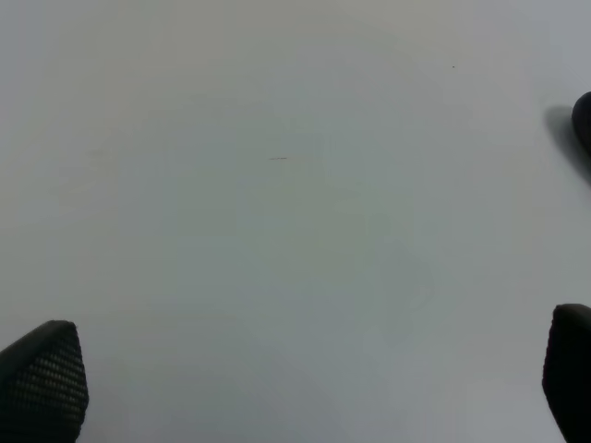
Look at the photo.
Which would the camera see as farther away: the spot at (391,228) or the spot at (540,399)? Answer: The spot at (391,228)
